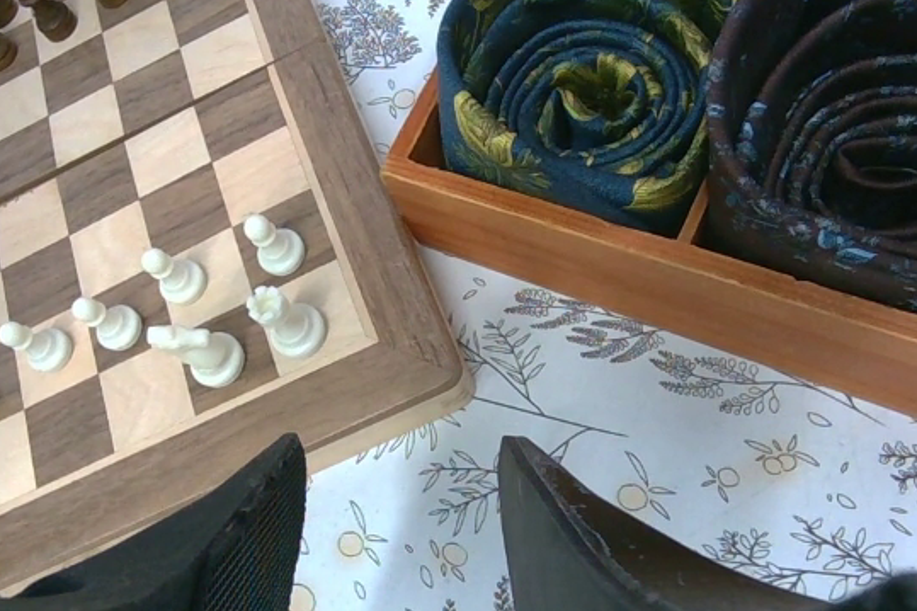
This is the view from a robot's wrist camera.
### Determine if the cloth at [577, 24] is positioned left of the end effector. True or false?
False

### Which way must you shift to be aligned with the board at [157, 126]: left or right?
left

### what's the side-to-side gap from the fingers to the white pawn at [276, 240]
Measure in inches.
1.6 left

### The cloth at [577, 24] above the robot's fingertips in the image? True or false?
True

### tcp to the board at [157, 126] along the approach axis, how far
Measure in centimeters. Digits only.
16.6

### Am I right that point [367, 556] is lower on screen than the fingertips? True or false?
True

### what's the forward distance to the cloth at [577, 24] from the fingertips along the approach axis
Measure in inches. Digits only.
5.5

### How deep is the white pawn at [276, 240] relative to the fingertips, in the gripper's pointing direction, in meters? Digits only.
0.102

